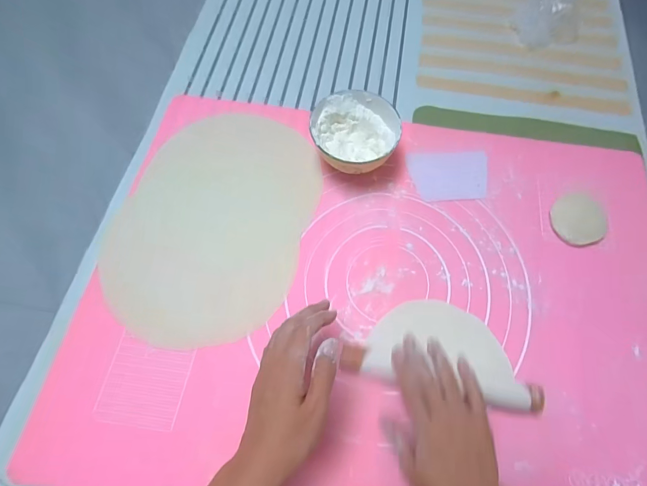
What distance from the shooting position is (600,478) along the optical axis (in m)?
0.347

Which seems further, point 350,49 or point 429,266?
point 350,49

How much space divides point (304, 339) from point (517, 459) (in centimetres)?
25.9

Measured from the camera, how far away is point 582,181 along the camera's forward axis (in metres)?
0.461

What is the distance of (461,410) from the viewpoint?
0.337 meters

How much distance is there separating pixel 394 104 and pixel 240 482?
0.513 m

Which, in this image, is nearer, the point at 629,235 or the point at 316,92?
the point at 629,235

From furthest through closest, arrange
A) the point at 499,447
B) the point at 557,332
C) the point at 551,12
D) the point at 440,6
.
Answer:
1. the point at 440,6
2. the point at 551,12
3. the point at 557,332
4. the point at 499,447

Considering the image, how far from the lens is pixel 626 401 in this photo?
0.369 metres

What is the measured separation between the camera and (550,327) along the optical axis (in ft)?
1.329

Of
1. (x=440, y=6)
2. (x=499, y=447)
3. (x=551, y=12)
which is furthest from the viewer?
(x=440, y=6)

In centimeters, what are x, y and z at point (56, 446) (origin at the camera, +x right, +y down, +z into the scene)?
(-27.9, 21.4, 41.3)

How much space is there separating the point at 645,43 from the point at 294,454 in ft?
5.128

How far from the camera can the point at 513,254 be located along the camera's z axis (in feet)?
1.465

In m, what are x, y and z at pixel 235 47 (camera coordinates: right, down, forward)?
(-0.141, -0.322, 0.617)

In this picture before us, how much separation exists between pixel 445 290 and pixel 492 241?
3.76 inches

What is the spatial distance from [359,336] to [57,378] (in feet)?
1.086

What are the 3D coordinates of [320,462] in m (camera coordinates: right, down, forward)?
(-0.001, 0.221, 0.370)

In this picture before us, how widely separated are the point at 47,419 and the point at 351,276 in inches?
14.10

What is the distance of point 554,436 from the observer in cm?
35.6

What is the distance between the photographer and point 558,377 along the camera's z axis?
37.9 centimetres

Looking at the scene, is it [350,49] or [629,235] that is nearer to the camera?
[629,235]

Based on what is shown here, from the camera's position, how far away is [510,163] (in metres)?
0.494
